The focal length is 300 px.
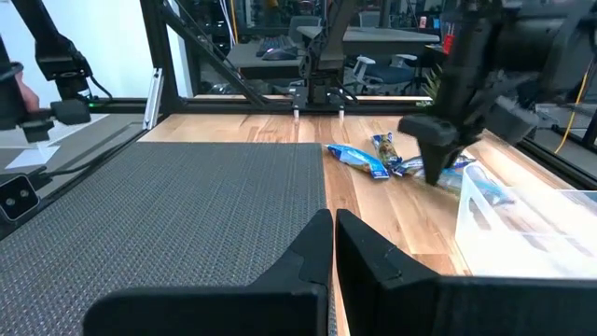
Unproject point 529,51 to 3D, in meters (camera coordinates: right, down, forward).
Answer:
(0.222, -0.114, 0.293)

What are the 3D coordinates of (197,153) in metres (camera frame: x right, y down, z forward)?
(-0.181, -0.027, 0.531)

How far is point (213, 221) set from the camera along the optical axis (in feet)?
1.175

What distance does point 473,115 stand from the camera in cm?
34.9

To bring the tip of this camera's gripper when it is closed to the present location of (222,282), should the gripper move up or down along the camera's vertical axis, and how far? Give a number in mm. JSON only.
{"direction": "down", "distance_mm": 85}

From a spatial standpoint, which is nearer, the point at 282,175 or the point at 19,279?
the point at 19,279

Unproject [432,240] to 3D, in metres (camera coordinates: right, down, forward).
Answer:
(0.144, 0.078, 0.333)

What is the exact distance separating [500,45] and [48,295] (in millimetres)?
492

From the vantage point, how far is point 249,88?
740 mm

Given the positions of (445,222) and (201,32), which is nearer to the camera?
(445,222)

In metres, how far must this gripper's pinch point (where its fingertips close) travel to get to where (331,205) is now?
0.283

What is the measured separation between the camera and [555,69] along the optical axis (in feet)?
0.921

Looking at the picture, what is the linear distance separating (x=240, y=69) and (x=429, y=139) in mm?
866

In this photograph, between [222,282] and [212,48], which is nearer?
[222,282]

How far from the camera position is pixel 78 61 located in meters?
0.685

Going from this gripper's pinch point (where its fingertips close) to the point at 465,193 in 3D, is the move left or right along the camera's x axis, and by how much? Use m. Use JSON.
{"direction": "right", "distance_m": 0.157}

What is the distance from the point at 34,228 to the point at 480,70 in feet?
1.750

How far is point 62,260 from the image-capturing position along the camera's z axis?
299 mm

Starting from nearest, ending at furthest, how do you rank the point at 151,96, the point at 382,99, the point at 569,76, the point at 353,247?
1. the point at 353,247
2. the point at 569,76
3. the point at 151,96
4. the point at 382,99

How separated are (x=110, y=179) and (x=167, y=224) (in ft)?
0.544

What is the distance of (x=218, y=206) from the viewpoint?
1.267 feet

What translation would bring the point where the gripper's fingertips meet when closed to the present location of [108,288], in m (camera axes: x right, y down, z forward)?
(-0.183, 0.089, 0.161)

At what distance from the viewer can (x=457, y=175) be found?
42.7 cm

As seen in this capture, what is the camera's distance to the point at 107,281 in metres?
0.277

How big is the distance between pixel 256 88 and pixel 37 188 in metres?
0.512

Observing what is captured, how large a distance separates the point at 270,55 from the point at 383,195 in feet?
2.820

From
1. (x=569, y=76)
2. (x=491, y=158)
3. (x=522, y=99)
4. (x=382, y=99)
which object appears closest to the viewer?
(x=569, y=76)
